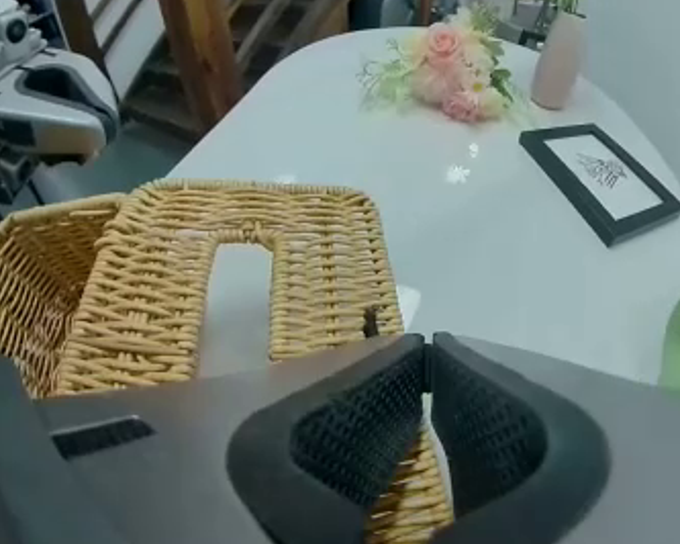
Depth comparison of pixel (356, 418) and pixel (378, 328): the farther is pixel (378, 328).
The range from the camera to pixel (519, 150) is 11 inches.
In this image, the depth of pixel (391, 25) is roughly 66 inches.
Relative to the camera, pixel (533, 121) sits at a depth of 12 inches.
